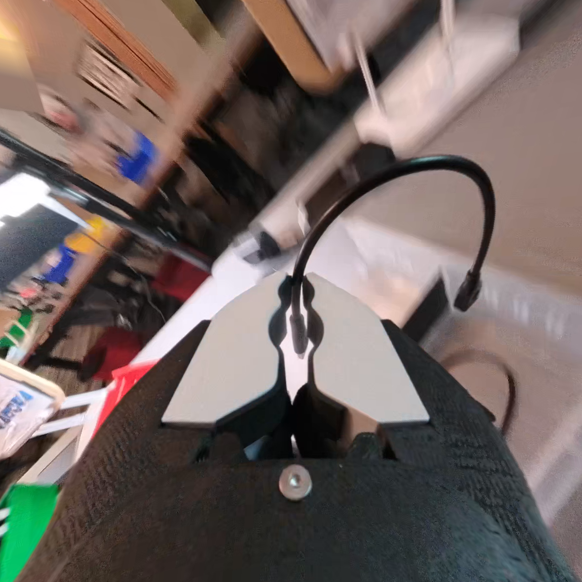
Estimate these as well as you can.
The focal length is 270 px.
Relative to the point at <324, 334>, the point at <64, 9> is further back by 5.3 ft.
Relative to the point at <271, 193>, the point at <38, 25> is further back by 2.0 ft.
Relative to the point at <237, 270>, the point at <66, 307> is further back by 4.3 ft.
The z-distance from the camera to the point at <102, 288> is 7.1 ft.
